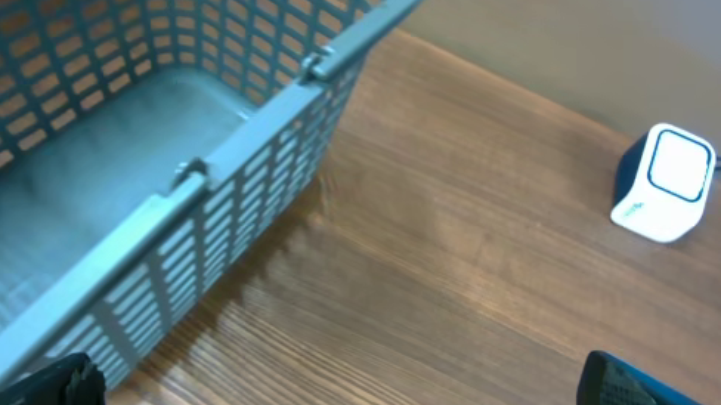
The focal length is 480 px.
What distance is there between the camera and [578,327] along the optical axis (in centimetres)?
54.3

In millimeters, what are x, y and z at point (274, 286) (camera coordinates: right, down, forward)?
(-89, 86, 490)

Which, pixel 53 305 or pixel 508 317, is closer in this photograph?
pixel 53 305

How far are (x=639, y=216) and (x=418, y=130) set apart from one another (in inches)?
11.76

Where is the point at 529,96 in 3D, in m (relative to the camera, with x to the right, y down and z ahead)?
(0.256, -0.160, 0.739)

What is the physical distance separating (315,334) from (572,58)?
53.9 centimetres

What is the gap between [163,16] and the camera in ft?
1.659

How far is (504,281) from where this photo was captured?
0.554 meters

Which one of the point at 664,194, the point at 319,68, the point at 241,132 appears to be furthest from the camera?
the point at 664,194

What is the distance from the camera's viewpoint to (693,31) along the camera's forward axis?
617 millimetres

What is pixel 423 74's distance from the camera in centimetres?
71.2

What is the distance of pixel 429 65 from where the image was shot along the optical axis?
0.727 meters

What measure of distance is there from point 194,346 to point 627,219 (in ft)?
1.785

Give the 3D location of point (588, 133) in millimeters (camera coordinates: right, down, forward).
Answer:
(337, -102, 722)

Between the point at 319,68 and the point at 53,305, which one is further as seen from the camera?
the point at 319,68

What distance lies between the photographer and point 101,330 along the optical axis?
0.258 metres

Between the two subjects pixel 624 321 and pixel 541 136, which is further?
pixel 541 136

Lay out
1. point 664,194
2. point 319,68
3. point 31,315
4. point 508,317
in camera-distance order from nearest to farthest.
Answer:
point 31,315 → point 319,68 → point 508,317 → point 664,194

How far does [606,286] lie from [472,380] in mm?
222

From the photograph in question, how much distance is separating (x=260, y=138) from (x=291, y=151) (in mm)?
118

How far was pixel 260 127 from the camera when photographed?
0.246 meters

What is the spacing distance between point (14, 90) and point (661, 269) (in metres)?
0.741

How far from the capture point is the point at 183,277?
0.326 meters
